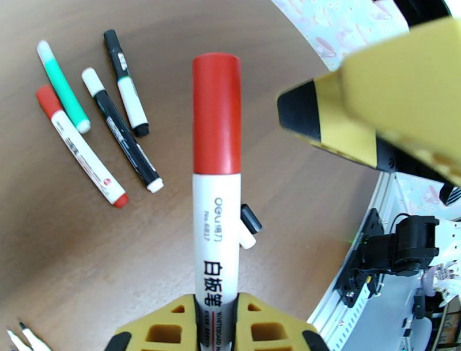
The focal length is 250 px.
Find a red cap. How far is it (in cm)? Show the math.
Position in the image: (215, 71)
Opposite edges: (193, 113), (240, 113)
Apparent span = 240 - 193 = 47 px
True span ≈ 1.4 cm
Distance = focal length * true span / apparent span = 250 * 1.4 / 47 = 7.4 cm
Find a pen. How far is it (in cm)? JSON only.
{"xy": [124, 137], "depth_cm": 20.4}
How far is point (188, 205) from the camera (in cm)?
23.5
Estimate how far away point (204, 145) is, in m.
0.072
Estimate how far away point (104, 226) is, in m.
0.193
